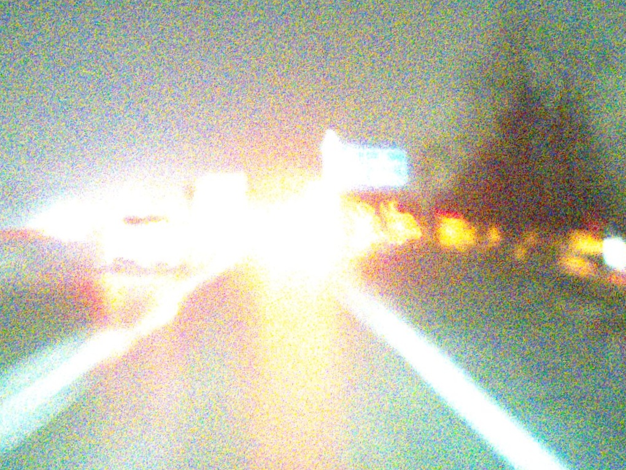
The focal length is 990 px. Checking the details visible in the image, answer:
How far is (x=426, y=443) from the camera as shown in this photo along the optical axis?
6.99 meters

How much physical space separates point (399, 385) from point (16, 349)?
15.9 ft

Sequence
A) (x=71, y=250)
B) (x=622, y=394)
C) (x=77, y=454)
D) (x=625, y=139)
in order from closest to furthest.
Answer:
(x=77, y=454)
(x=622, y=394)
(x=71, y=250)
(x=625, y=139)

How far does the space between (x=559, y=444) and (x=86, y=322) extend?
8910 mm

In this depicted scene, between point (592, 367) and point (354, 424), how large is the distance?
4223 mm

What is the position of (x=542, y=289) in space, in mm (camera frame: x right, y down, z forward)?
(5576, 1247, 24134)

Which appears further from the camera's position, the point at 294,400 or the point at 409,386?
the point at 409,386

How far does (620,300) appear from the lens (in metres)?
18.9

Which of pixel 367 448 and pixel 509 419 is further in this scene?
pixel 509 419

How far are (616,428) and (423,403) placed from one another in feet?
5.45

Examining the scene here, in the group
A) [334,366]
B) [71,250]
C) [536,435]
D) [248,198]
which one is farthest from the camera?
[248,198]

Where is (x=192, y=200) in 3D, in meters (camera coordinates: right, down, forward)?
(-7.09, -1.93, 58.14)

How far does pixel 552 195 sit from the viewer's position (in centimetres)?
4496

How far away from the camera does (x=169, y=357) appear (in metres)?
10.9

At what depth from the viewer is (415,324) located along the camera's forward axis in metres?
14.8

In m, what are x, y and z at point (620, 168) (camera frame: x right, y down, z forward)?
(9.96, -2.05, 32.16)

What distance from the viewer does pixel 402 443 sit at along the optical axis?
7.02 meters

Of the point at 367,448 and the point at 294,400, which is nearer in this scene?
the point at 367,448

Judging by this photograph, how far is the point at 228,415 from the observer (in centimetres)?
786

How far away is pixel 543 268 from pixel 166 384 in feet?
61.7

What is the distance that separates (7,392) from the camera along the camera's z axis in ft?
28.4

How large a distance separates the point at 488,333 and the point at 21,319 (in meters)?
7.02

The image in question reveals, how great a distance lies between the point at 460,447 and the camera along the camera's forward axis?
22.8 feet
